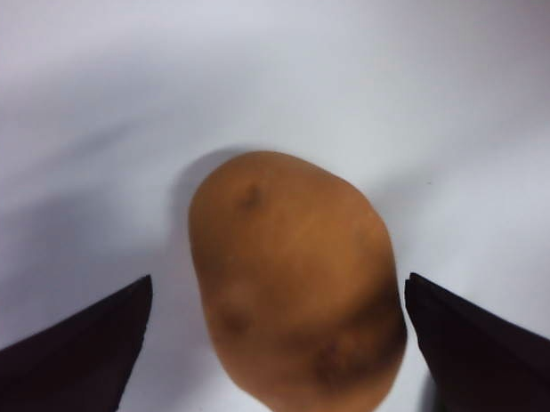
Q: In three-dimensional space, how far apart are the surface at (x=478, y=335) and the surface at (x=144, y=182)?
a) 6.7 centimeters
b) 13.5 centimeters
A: b
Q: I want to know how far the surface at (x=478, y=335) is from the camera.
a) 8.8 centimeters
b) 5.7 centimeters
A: a
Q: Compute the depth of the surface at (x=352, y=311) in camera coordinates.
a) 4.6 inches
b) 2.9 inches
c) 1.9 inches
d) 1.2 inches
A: a
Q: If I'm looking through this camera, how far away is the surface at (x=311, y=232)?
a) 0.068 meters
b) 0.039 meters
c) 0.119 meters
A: c
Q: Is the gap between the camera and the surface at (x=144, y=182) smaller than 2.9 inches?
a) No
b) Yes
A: a
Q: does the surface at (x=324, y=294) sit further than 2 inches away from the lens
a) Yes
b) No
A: a
